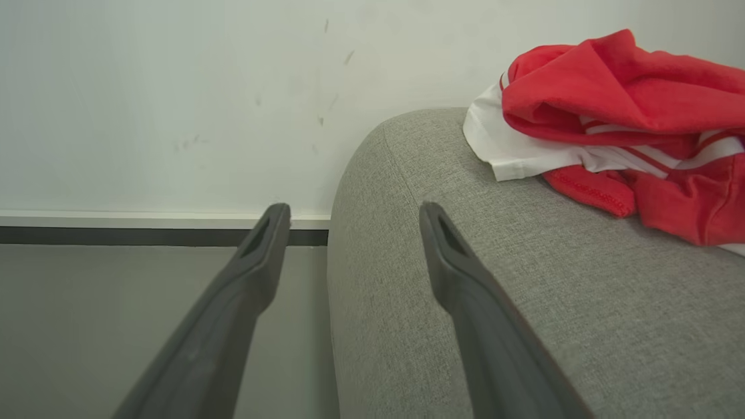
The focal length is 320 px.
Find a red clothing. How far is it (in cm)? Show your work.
Position in the image: (598, 92)
Edge pixels: (629, 214), (685, 55)
Apparent span = √((685 - 629)² + (214 - 55)²) = 169 px
True span ≈ 9.1 cm
Depth = focal length × true span / apparent span = 320 × 9.1 / 169 = 17.2 cm
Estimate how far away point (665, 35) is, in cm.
45.8
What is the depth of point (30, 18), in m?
0.342
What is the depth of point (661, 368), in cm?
11.6
